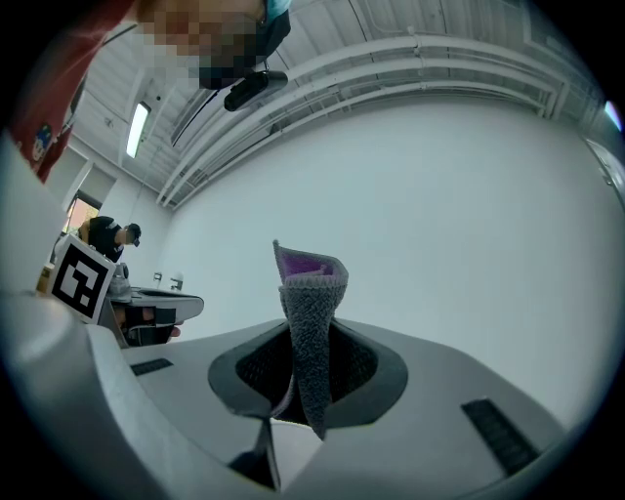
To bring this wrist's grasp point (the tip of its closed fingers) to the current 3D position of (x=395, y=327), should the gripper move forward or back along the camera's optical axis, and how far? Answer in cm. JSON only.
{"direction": "forward", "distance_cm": 29.5}

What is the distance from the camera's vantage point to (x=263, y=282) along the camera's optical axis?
71.2 centimetres

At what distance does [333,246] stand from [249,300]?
512 mm

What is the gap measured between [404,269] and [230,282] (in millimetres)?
911

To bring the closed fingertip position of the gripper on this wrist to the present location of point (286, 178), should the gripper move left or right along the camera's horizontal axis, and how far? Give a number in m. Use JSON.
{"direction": "left", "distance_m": 0.175}

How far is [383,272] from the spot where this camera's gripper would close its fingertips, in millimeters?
460

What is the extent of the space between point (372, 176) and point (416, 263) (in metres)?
0.471

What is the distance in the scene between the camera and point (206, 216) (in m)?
1.382

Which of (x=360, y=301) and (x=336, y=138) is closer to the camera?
(x=360, y=301)

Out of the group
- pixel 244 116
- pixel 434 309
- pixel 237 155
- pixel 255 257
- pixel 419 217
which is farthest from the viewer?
pixel 237 155

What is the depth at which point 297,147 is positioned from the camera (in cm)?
108.1

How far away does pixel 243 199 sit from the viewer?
1118 mm

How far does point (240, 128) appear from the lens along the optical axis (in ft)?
3.683

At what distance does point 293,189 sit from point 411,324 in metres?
0.898

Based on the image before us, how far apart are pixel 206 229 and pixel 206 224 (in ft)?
0.321

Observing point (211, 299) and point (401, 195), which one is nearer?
point (401, 195)

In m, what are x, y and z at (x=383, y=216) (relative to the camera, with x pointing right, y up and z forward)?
(0.292, 0.127, 0.567)

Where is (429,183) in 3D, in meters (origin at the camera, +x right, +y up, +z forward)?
(0.515, 0.283, 0.519)

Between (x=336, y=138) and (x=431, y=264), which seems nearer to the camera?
(x=431, y=264)

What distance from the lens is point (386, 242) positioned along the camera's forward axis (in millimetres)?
522

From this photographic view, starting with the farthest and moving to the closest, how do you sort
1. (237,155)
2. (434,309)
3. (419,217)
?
(237,155) > (419,217) > (434,309)

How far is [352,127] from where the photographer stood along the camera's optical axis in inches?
35.60

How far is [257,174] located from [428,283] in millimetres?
1404

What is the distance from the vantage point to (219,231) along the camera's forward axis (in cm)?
111.4

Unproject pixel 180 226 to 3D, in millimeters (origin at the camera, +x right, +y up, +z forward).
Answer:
(-2058, 326, 1818)

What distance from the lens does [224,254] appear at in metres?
0.966

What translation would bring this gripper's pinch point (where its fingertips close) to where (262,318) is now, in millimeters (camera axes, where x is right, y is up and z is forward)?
(-231, -286, 528)
